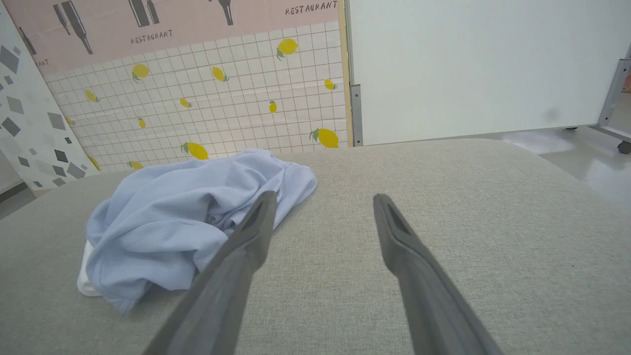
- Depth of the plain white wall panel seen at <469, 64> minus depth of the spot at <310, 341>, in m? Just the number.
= 0.815
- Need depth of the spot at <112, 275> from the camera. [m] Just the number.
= 0.208
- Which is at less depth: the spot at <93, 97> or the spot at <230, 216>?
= spot at <230, 216>
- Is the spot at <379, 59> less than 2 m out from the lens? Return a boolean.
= True
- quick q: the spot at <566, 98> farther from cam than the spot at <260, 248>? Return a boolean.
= True
